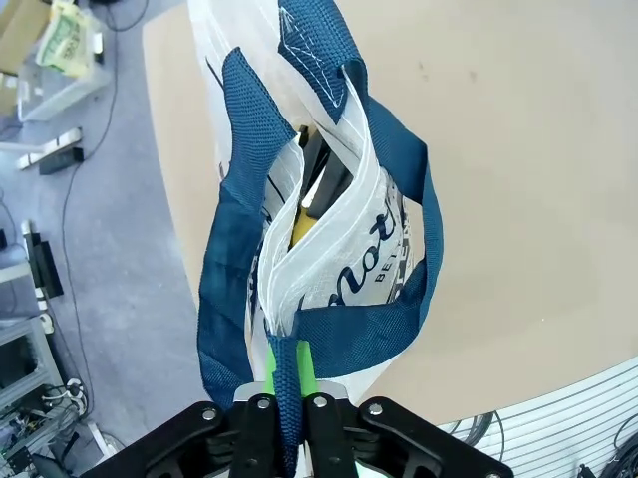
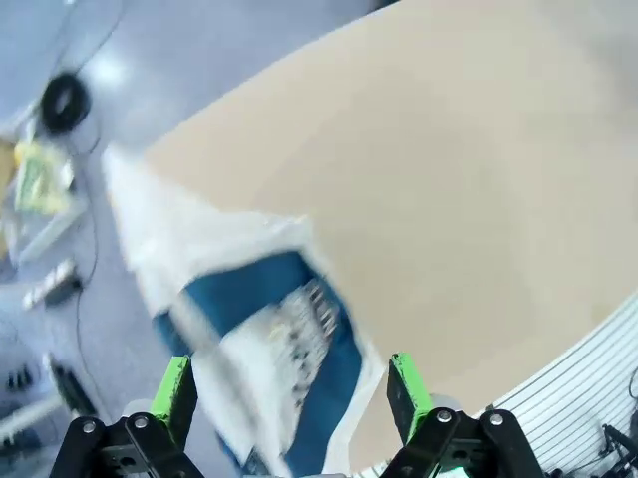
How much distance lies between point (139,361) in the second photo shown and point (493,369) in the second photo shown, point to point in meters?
1.5 m
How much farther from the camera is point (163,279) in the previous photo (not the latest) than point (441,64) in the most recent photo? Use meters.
0.9 m
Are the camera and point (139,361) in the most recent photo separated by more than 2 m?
no
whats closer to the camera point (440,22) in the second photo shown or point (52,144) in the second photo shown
point (440,22) in the second photo shown
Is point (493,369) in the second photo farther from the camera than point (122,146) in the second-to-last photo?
no
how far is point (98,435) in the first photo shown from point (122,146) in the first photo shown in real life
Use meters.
1.7 m
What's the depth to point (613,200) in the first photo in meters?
0.3 m
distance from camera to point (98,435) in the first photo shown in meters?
1.7 m
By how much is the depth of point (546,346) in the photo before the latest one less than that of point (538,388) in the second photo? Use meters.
0.1 m
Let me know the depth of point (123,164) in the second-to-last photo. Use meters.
1.3 m
